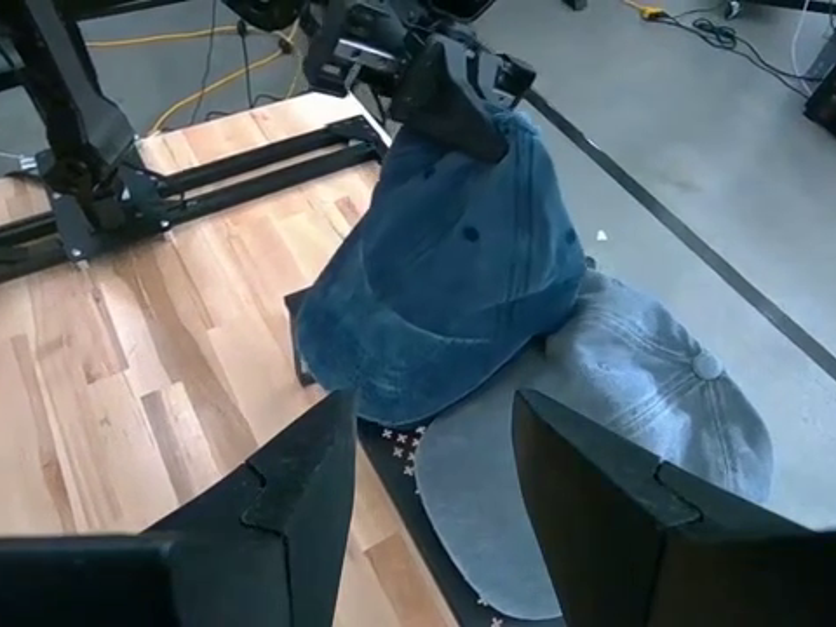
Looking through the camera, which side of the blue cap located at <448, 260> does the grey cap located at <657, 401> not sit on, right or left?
left
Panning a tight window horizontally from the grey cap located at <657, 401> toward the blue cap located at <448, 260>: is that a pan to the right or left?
left
